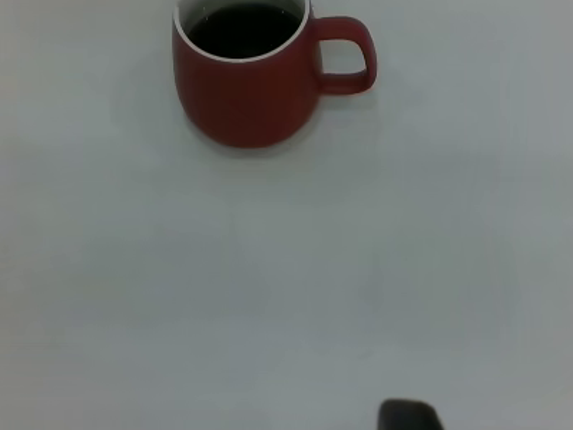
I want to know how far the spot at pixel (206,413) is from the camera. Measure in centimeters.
49.0 cm.
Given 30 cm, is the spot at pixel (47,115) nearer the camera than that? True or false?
False.
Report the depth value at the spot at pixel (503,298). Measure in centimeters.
52.4 cm.
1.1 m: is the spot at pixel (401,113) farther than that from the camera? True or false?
False.
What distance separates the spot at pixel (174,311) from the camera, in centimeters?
52.0 cm.
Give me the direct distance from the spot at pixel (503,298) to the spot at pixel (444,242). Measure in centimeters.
4.9 cm.
